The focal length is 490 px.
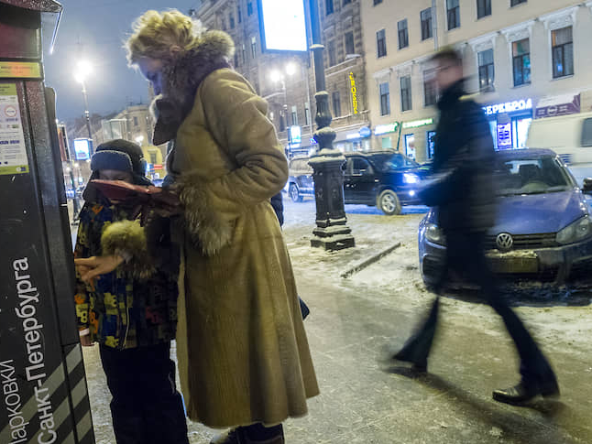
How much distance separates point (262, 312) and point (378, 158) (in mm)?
12786

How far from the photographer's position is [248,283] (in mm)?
1827

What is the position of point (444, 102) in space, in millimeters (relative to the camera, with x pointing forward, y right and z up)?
(3217, 960, 769)

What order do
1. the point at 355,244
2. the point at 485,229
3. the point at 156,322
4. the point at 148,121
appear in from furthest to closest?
1. the point at 148,121
2. the point at 355,244
3. the point at 485,229
4. the point at 156,322

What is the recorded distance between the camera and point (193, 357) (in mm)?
1907

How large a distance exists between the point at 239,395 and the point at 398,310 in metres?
3.32

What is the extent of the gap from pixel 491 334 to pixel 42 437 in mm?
3466

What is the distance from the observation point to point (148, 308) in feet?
6.93

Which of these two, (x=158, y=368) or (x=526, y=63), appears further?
(x=526, y=63)

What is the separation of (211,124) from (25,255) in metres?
0.77

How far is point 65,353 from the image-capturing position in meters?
1.70

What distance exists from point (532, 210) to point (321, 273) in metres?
2.85

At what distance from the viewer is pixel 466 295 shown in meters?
5.22

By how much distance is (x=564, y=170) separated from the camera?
5794mm

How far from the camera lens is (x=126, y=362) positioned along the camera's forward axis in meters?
2.15

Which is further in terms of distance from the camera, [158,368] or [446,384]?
[446,384]

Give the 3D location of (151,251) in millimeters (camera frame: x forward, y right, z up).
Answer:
(1948, -576, -117)

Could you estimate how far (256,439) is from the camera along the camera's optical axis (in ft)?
6.28

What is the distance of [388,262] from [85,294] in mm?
5507

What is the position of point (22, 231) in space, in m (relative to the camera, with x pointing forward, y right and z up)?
(1.59, -0.90, -0.03)

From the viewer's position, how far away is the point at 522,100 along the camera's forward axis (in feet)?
71.1

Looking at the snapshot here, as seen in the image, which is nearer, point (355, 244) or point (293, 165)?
point (355, 244)

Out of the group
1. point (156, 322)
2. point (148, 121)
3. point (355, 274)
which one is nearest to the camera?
point (156, 322)
